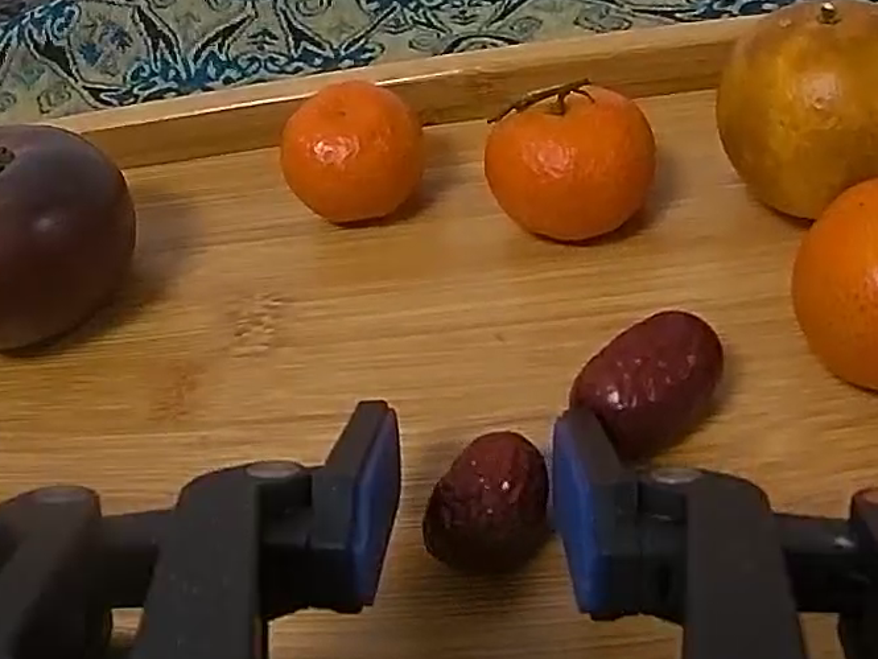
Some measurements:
Query: The duller orange fruit seen at (355, 141) less wide than 2 inches? (yes/no)
Result: yes
Query: Of the dark purple fruit seen at (487, 511) and the bamboo tray, which has the smaller depth?
Result: dark purple fruit
Query: Between the duller orange fruit seen at (355, 141) and the bamboo tray seen at (254, 321), how far is it, in inches? Digits only.
Result: 2
Query: What depth would a depth sensor at the camera report for the duller orange fruit seen at (355, 141), in inches? Digits only.
Result: 9
